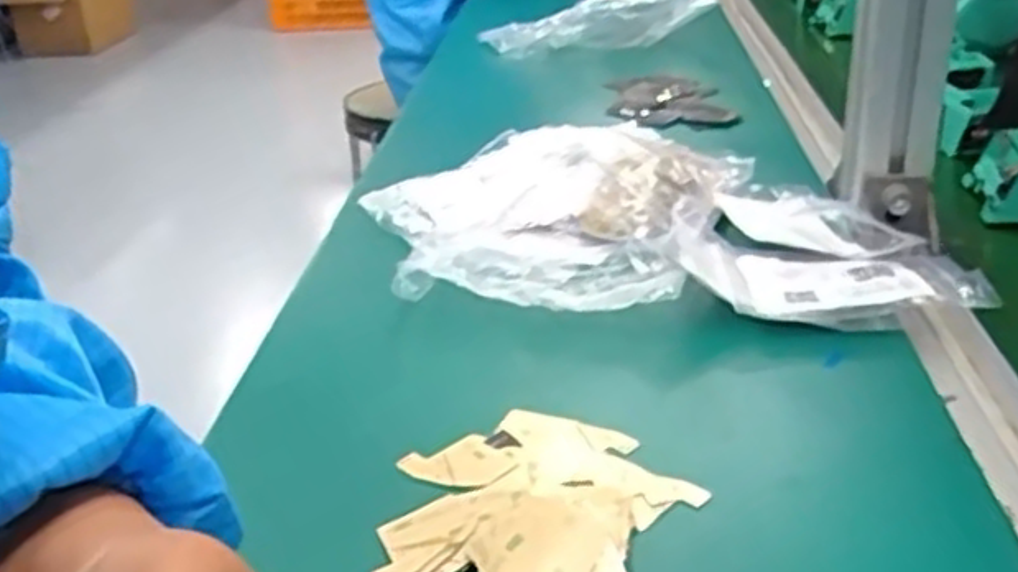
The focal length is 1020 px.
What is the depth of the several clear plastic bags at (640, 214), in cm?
57.1
